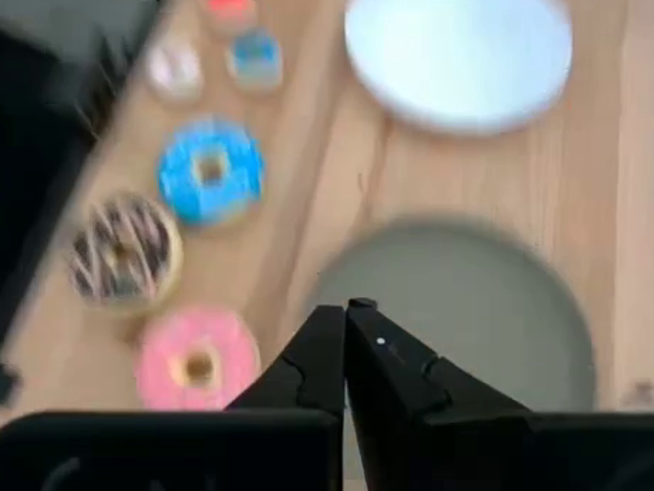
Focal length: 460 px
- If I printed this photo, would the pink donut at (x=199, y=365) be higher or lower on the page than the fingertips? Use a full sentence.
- In the photo, the pink donut at (x=199, y=365) appears lower than the fingertips.
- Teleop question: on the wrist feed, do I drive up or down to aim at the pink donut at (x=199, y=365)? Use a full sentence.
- Per the wrist feed, pointing the jaws at the pink donut at (x=199, y=365) needs a move down.
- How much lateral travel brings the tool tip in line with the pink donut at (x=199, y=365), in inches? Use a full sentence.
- Taken left-right from the claw, the pink donut at (x=199, y=365) is located 2.9 in to the left.
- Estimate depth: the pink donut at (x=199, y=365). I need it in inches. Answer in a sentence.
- The distance from the camera to the pink donut at (x=199, y=365) comes out to 11.6 in.
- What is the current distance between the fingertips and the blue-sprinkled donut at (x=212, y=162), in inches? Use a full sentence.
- The blue-sprinkled donut at (x=212, y=162) sits 10.0 in from the gripper's fingertips.
